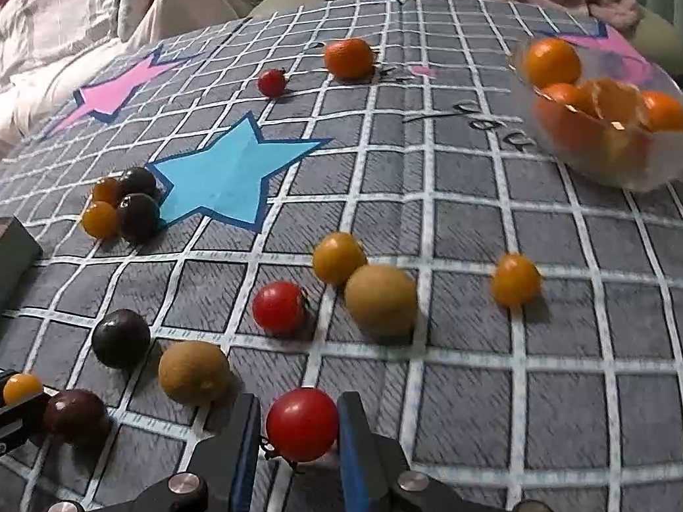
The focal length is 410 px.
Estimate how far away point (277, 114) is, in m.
0.270
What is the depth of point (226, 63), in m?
0.370
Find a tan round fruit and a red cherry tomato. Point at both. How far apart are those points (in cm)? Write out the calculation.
Tan round fruit: pixel (193, 372), depth ≈ 14.2 cm
Red cherry tomato: pixel (302, 424), depth ≈ 10.9 cm
Offset across the image ≈ 4.0 cm
Depth offset = 14.2 − 10.9 = 3.3 cm
Distance = √(offset across the image² + depth offset²) = √(4.0² + 3.3²) = 5.2 cm
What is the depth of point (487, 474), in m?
0.113
